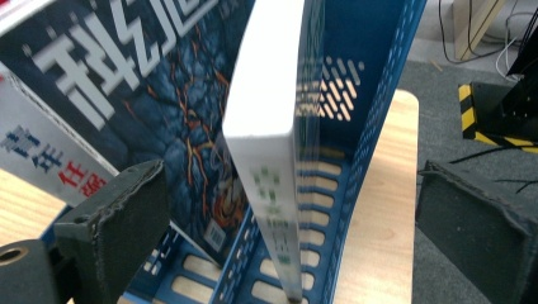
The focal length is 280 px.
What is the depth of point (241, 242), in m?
0.240
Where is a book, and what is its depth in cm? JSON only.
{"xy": [273, 127], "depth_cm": 6.6}
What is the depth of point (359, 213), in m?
0.324
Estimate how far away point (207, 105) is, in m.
0.228
